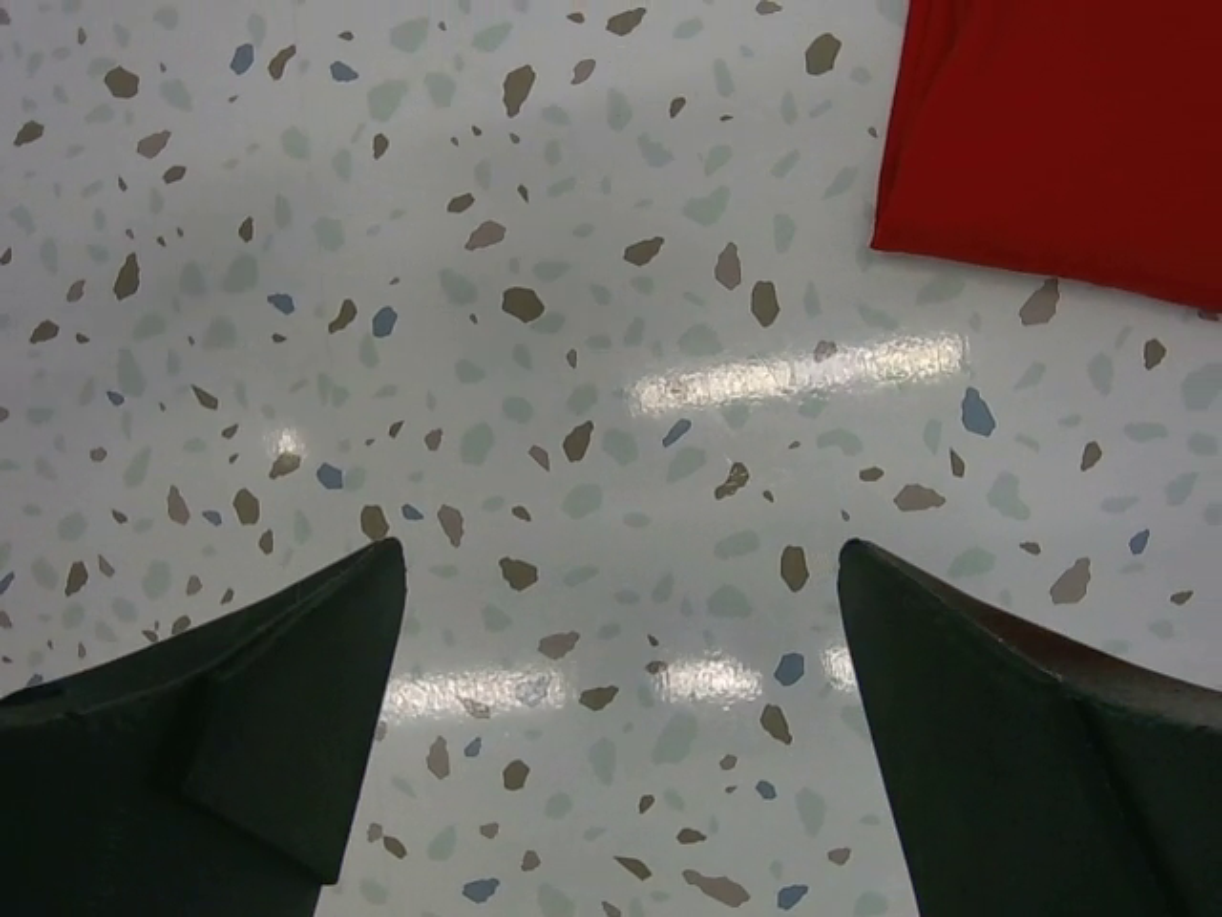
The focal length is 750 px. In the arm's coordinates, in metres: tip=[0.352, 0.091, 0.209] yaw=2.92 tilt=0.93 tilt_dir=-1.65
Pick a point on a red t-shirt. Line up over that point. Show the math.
Red t-shirt: at (1062, 136)
Where the gripper would land: (703, 527)
Gap right in the image ≈ 0.144 m
Gap up in the image ≈ 0.156 m
Image right, in the arm's axes = (cos(yaw), sin(yaw)) = (cos(2.92), sin(2.92)) = (-0.976, 0.220)
Image up, in the arm's axes = (-sin(yaw), cos(yaw)) = (-0.220, -0.976)
Move = gap right × image right + gap up × image up = 0.144 × (-0.976, 0.220) + 0.156 × (-0.220, -0.976) = (-0.175, -0.121) m
Target = tip + move = (0.352, 0.091) + (-0.175, -0.121) = (0.177, -0.030) m
Distance to move = √((-0.175)² + (-0.121)²) = 0.213 m
Lined up already (within 0.02 m)? 0.213 ≥ 0.02, so no
